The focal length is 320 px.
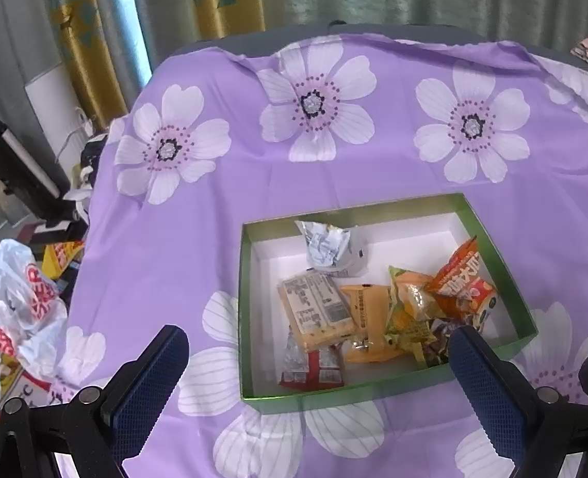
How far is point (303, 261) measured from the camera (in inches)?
15.67

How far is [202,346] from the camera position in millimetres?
335

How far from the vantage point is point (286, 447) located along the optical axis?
0.832ft

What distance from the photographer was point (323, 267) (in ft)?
1.13

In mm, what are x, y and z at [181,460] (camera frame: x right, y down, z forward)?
(-117, 219, 247)

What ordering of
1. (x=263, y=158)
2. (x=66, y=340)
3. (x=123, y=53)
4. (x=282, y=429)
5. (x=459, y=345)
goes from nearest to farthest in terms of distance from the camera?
(x=459, y=345), (x=282, y=429), (x=66, y=340), (x=263, y=158), (x=123, y=53)

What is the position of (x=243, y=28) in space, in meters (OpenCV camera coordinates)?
(-0.163, -0.621, 0.786)

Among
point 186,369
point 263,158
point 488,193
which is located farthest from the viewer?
point 263,158

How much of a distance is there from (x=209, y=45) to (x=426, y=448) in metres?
0.78

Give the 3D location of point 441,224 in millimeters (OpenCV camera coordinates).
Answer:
(194, -19, 386)

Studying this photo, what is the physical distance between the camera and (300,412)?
277 mm

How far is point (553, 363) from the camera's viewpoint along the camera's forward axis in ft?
0.81

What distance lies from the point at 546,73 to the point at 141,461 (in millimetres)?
847

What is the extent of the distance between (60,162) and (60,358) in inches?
33.14

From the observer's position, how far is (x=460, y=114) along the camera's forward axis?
48.9 cm

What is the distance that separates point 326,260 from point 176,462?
0.27 meters

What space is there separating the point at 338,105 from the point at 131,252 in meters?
0.42

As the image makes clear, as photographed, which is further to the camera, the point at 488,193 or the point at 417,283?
the point at 488,193

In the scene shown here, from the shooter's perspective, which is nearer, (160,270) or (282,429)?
(282,429)

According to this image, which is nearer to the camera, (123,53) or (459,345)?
(459,345)

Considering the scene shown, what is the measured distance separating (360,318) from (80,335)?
36.7 centimetres

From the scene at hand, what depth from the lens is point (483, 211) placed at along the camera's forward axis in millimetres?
410

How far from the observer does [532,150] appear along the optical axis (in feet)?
1.50
